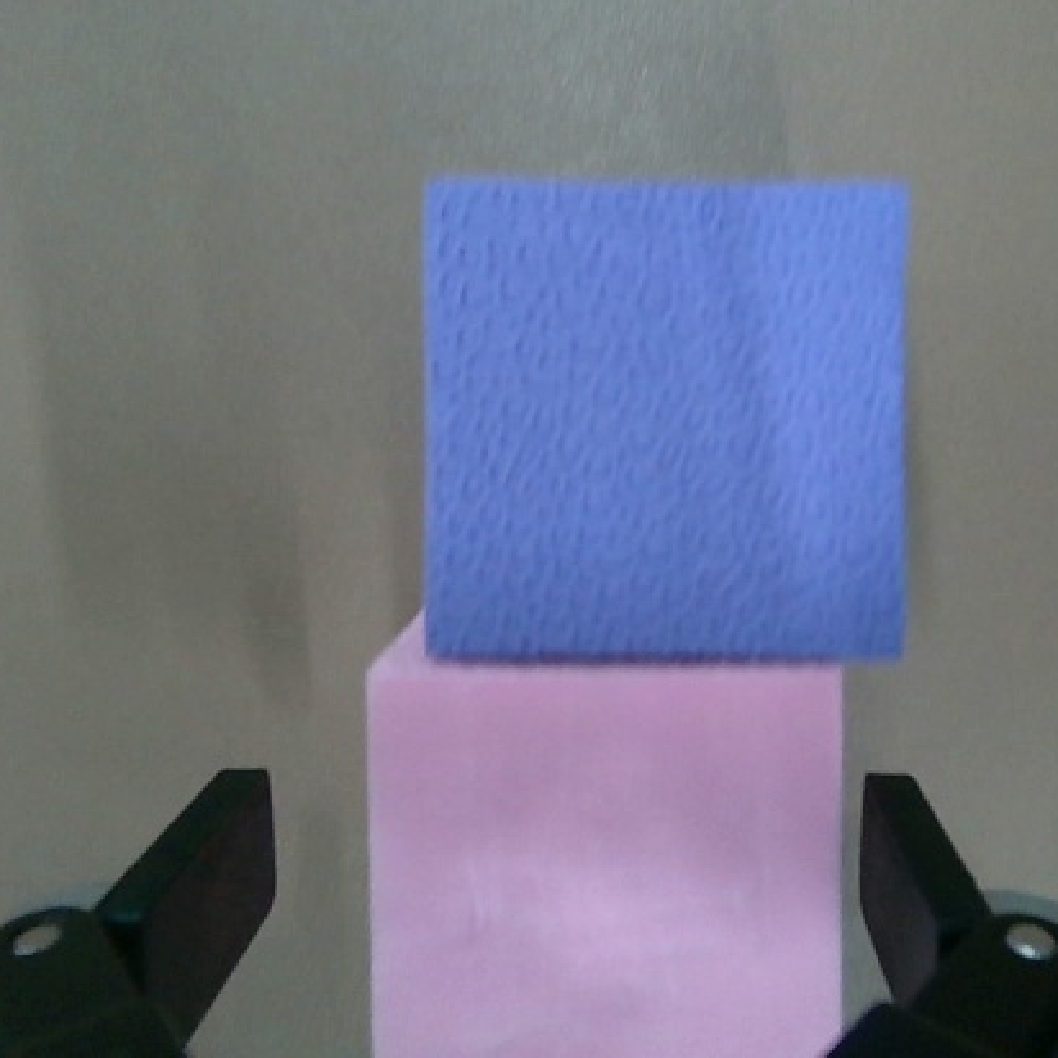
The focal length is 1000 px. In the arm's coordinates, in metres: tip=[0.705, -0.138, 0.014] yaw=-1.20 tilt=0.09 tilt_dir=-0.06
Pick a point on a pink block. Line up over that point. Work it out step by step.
Pink block: pixel (607, 838)
Where the gripper would land: (567, 828)
Gap right in the image ≈ 0.007 m
Gap up in the image ≈ 0.015 m
Image right, in the arm's axes = (cos(yaw), sin(yaw)) = (cos(-1.20), sin(-1.20)) = (0.362, -0.932)
Image up, in the arm's axes = (-sin(yaw), cos(yaw)) = (0.932, 0.362)
Move = gap right · image right + gap up · image up = 0.007 · (0.362, -0.932) + 0.015 · (0.932, 0.362) = (0.017, -0.001) m
Target = tip + move = (0.705, -0.138) + (0.017, -0.001) = (0.722, -0.139) m
Length of the move = √(0.017² + (-0.001)²) = 0.017 m
Lined up to begin with (within 0.02 m)? 0.017 < 0.02, so yes
